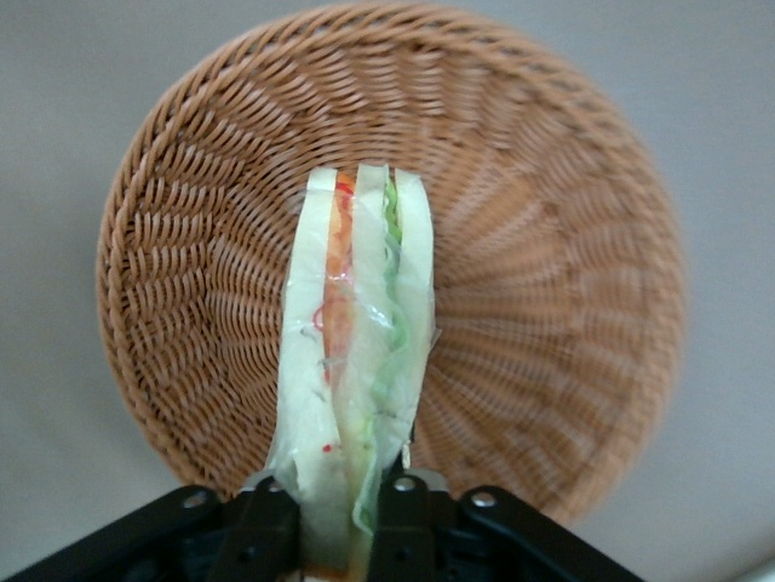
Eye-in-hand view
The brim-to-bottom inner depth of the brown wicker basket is 5.0 cm.
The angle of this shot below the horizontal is 75 degrees.
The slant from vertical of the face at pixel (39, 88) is 90 degrees.
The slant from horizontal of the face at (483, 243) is 2 degrees.
